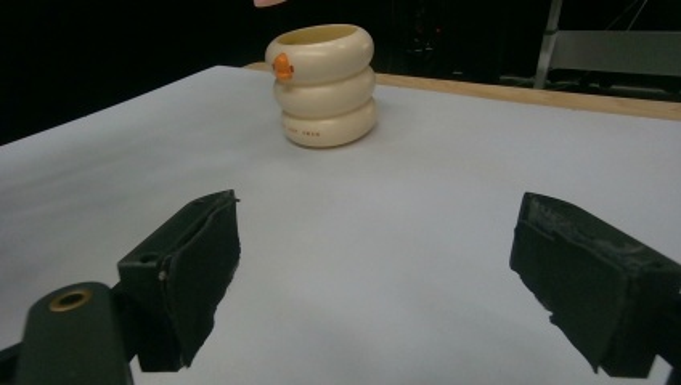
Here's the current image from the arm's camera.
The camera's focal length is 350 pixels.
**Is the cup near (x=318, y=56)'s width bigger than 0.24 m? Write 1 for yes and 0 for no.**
0

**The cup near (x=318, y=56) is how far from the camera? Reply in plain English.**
The image puts the cup near (x=318, y=56) at a depth of 0.295 m.

